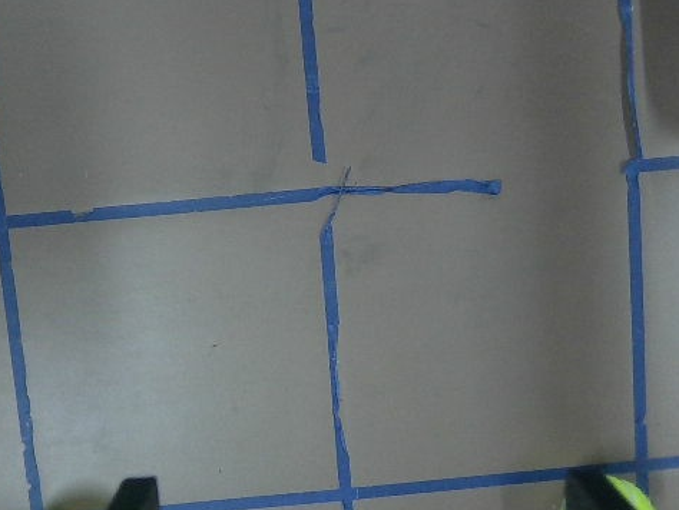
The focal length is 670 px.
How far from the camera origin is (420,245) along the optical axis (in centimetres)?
50.6

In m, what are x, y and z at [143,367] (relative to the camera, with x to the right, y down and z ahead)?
(-0.149, 0.086, 0.501)

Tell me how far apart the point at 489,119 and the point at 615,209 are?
119 mm

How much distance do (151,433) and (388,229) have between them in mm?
240

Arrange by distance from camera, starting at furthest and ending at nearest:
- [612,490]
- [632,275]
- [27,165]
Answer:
[632,275]
[27,165]
[612,490]

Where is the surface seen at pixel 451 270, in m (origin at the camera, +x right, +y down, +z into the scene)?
(0.085, 0.011, 0.510)

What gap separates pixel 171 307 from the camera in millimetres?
498

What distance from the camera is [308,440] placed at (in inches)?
20.26

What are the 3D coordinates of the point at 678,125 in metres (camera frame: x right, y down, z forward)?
(0.255, -0.098, 0.512)

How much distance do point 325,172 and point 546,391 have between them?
24.0 centimetres

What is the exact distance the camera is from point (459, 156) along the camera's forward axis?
1.649ft

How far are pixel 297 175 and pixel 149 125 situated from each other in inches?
4.53

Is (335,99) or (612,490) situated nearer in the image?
(612,490)

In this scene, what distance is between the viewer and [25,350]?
0.49 meters

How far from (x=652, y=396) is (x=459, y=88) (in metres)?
0.28

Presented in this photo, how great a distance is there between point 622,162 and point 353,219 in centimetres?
20.8

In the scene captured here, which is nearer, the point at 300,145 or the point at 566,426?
the point at 300,145

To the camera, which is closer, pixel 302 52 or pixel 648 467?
pixel 302 52

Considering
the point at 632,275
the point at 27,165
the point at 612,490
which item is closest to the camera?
the point at 612,490

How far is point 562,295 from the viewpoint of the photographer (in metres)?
0.52

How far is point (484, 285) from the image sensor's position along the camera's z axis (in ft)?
1.68

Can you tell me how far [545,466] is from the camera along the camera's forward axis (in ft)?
1.73

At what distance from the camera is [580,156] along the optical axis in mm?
509
